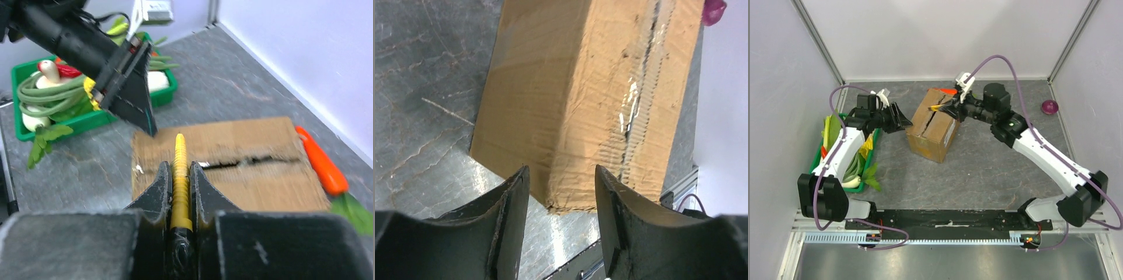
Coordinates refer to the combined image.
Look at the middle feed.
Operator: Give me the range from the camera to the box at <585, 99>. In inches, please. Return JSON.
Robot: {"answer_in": 6.2}
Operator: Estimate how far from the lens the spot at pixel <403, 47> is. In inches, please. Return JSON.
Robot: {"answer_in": 8.8}
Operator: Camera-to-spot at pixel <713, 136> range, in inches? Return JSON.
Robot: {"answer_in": 29.7}
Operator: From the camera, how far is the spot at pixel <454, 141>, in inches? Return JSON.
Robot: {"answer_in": 10.6}
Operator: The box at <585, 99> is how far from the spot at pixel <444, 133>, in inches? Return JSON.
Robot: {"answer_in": 7.3}
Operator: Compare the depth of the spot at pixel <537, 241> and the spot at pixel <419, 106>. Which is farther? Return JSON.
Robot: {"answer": "spot at pixel <537, 241>"}
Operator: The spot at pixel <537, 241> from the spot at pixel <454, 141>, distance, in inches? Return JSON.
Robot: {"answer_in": 8.6}
